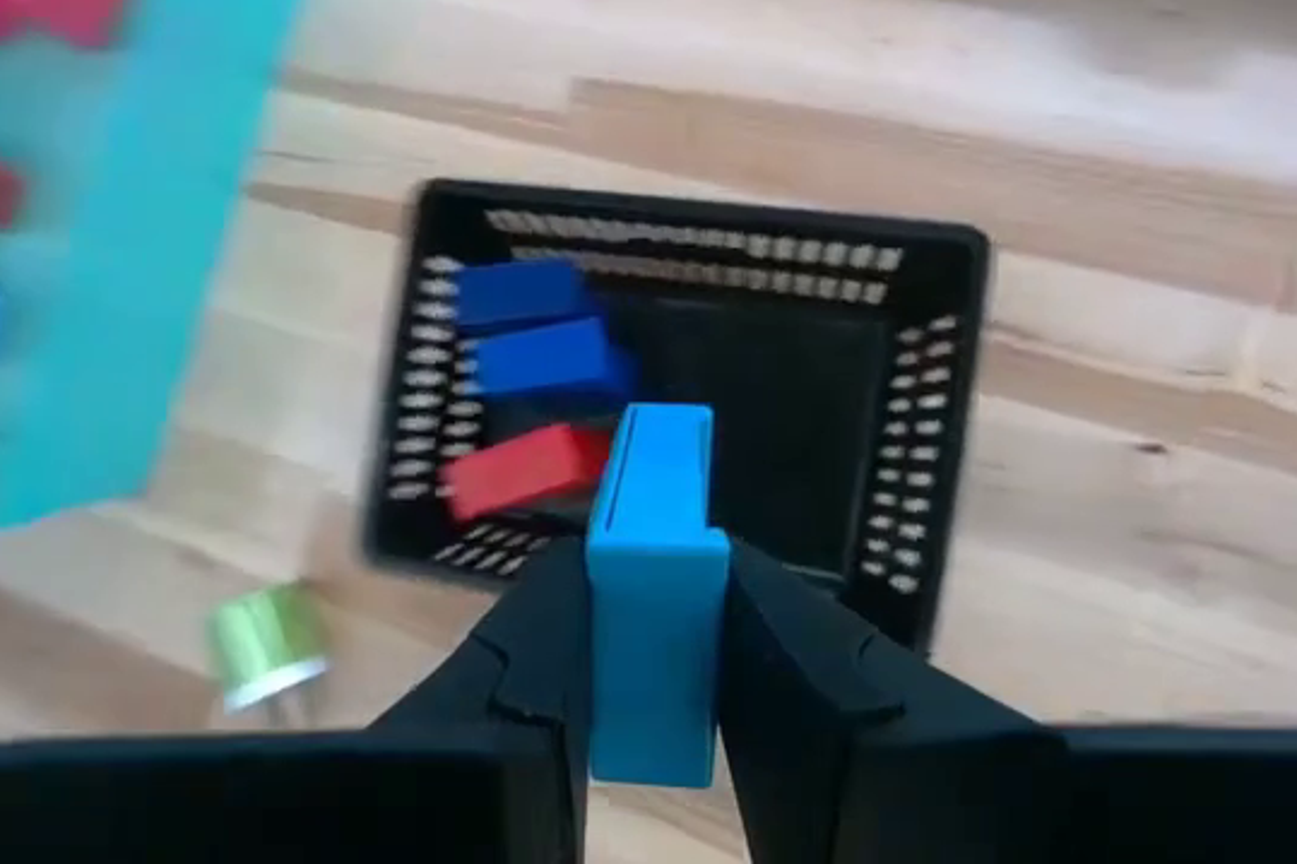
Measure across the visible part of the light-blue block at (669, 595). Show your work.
Actual size ≈ 1.5 cm
Edge pixels: (593, 595), (723, 595)
Apparent size = 723 - 593 = 130 px
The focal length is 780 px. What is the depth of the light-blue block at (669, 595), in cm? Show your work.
Depth = focal length * actual size / apparent size = 780 * 1.5 / 130 = 9.0 cm
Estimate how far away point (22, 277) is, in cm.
31.9
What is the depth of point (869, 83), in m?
0.246
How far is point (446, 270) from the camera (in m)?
0.228
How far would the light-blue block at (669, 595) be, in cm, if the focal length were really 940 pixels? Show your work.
Depth = focal length * actual size / apparent size = 940 * 1.5 / 130 = 10.8 cm
